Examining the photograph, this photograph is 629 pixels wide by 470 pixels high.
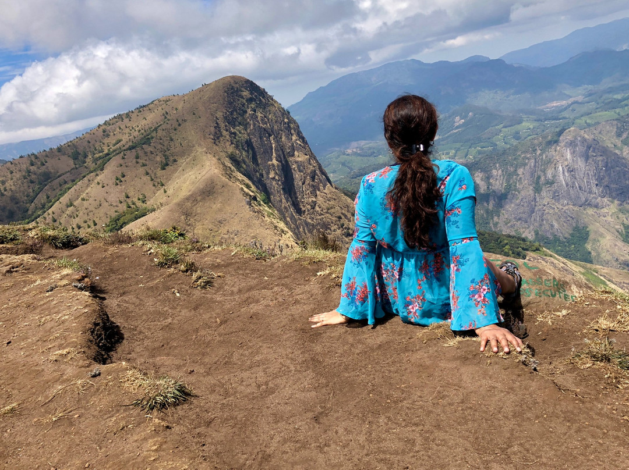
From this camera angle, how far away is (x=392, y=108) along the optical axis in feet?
9.25

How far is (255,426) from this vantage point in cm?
257

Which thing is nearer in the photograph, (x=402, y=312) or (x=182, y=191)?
(x=402, y=312)

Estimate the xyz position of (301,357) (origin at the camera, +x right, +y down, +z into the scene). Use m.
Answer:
(-0.12, 1.14, 3.50)

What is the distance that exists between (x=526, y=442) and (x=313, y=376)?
1.62 m

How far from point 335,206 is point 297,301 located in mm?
64041

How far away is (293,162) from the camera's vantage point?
7456cm

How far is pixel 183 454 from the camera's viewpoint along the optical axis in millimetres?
2242

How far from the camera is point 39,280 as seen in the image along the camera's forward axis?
18.5 ft

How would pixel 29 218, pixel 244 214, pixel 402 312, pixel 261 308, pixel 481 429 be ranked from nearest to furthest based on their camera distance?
1. pixel 481 429
2. pixel 402 312
3. pixel 261 308
4. pixel 244 214
5. pixel 29 218

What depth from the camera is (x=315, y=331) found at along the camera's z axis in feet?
12.8

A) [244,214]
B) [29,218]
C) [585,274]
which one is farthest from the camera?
[585,274]

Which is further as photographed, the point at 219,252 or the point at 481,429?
the point at 219,252

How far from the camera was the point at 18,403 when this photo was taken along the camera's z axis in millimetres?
2949

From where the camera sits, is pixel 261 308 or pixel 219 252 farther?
pixel 219 252

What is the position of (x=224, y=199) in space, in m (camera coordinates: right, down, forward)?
(-9.82, -3.85, 41.22)

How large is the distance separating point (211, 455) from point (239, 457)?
0.17m

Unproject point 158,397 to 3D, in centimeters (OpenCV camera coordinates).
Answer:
(-115, 120, 279)

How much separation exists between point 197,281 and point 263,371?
292 centimetres

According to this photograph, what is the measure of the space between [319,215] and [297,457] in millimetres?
65474

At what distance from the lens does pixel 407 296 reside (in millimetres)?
3367

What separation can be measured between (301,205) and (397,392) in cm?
6689

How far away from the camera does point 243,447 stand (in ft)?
7.69
